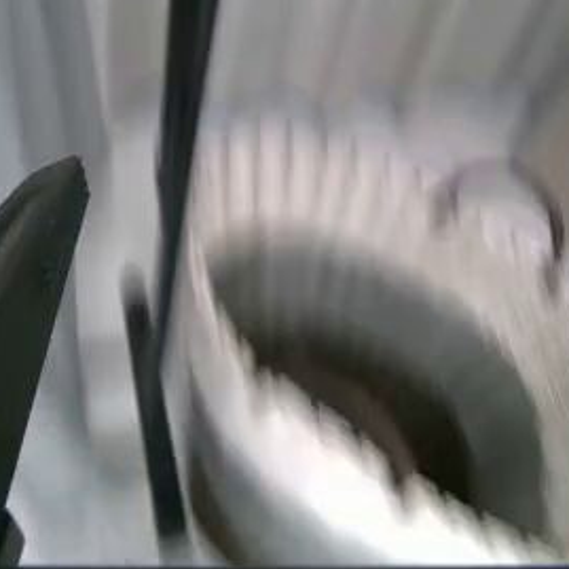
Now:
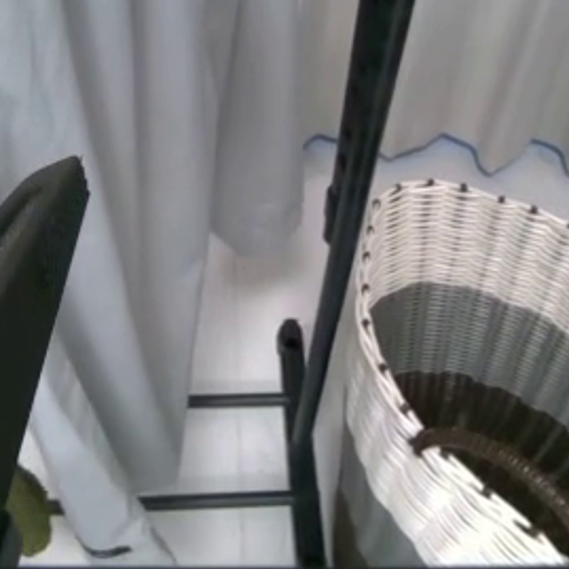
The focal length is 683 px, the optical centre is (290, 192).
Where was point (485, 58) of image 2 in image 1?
[314, 4]
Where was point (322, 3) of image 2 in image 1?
out of view
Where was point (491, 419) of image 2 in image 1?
[338, 347]
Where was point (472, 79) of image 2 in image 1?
[304, 25]
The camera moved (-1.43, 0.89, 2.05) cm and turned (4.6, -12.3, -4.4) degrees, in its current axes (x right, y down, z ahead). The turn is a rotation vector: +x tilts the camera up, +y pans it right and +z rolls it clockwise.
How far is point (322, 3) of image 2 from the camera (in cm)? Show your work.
Same point in image 1: out of view, so can't triangulate
Depth by eye ≈ 116.5 cm
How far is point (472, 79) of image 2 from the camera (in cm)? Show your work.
Same point in image 1: (304, 25)
Lens distortion: small
With the camera's turn undone = (304, 25) rotated by (-4.6, 12.3, 4.4) degrees = (463, 85)
Parallax in x = 463 - 472 = -9 px, too small to triangulate
Depth by eye ≈ 133.2 cm
